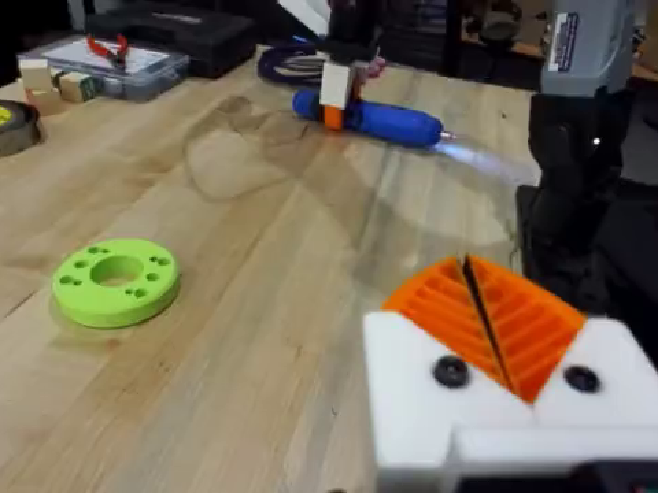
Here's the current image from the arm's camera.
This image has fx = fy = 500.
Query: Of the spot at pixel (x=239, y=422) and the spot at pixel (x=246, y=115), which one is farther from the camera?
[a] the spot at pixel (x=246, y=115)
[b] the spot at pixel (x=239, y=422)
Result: [a] the spot at pixel (x=246, y=115)
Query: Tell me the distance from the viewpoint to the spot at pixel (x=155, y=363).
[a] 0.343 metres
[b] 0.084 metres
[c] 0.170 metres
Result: [a] 0.343 metres
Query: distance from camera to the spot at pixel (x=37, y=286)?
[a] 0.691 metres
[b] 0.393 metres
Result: [b] 0.393 metres
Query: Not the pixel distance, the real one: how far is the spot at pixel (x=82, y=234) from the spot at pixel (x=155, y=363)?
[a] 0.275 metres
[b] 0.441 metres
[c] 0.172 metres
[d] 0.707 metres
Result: [c] 0.172 metres
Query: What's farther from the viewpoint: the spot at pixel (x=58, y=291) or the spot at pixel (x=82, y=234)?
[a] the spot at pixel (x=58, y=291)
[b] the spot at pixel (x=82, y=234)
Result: [b] the spot at pixel (x=82, y=234)
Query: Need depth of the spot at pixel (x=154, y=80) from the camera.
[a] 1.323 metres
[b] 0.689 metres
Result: [b] 0.689 metres
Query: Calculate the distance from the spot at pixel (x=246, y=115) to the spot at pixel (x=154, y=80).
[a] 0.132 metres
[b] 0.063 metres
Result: [a] 0.132 metres
